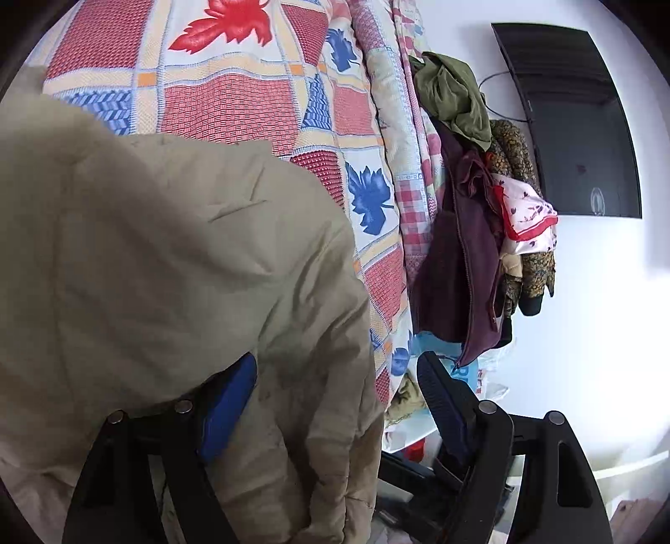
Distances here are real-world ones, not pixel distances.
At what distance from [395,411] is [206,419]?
76.1cm

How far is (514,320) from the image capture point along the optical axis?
0.744 metres

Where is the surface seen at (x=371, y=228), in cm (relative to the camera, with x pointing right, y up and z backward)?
(5.3, 9.1, -39.4)

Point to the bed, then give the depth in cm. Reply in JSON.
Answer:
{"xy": [235, 109], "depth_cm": 17.3}

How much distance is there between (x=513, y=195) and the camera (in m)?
0.424

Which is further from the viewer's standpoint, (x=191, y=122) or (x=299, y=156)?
(x=299, y=156)

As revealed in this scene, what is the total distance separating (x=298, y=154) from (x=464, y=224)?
0.333 m

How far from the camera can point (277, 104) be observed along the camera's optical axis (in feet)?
0.671

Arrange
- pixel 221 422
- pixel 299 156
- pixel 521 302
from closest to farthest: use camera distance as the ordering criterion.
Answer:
pixel 221 422 → pixel 299 156 → pixel 521 302

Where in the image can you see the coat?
(168, 260)

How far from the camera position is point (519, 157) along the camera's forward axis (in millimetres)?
402

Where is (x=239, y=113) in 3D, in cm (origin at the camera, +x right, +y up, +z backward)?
(-8.5, 15.2, -17.7)

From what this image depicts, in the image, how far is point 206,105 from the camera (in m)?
0.156

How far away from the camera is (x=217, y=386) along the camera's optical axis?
0.276ft

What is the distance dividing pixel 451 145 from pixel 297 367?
510 millimetres

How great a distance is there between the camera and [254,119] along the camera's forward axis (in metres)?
0.189

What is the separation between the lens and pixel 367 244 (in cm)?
38.2

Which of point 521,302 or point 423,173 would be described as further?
point 521,302

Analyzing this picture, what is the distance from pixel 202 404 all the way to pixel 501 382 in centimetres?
105.6
